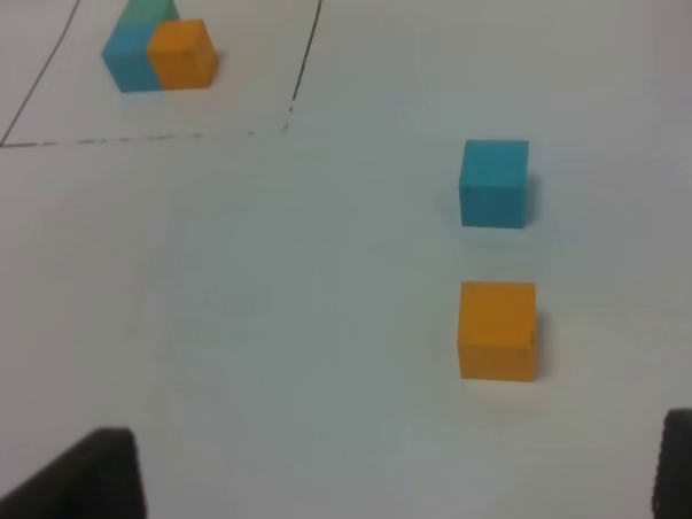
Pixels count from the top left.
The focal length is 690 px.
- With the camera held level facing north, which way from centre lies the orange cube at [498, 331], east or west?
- east
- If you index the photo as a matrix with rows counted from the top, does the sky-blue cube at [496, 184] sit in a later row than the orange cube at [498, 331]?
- no
